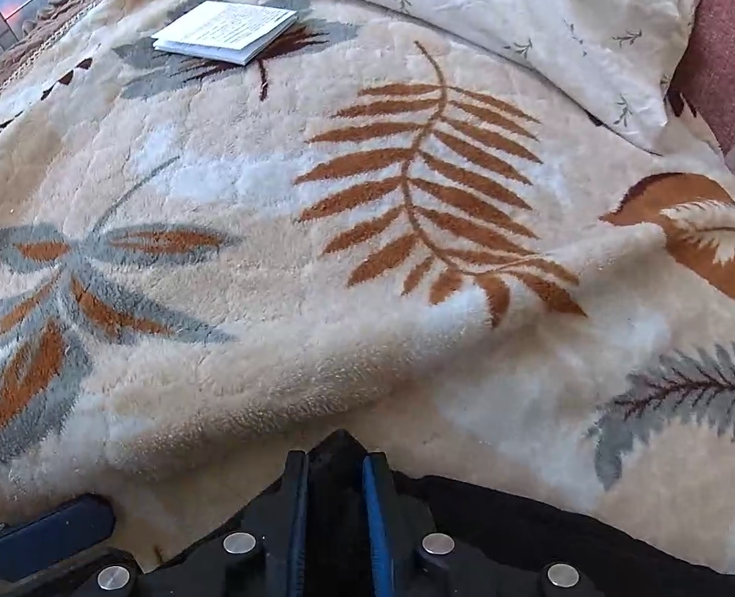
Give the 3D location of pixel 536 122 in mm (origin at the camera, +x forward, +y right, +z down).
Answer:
(207, 97, -103)

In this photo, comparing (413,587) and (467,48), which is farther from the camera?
(467,48)

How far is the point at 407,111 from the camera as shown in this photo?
20.0 centimetres

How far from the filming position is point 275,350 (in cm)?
13.0

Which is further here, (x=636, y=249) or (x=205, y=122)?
(x=205, y=122)

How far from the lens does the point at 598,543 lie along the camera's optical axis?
4.63 inches

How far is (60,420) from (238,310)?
0.078 m

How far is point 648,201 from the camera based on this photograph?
19.7 cm

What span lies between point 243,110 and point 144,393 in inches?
6.09

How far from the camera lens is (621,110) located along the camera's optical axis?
204 millimetres

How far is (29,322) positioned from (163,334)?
72mm

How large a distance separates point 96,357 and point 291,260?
3.37 inches

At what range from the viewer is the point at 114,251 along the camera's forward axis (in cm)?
15.8

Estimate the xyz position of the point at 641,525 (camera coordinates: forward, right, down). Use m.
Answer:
(0.130, 0.124, 0.092)

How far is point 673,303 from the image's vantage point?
17.1 cm

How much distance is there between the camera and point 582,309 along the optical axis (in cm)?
16.3

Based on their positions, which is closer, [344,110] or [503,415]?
[503,415]

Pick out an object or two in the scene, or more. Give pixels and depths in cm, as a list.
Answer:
- cream leaf-patterned blanket (271, 297): 15.3 cm
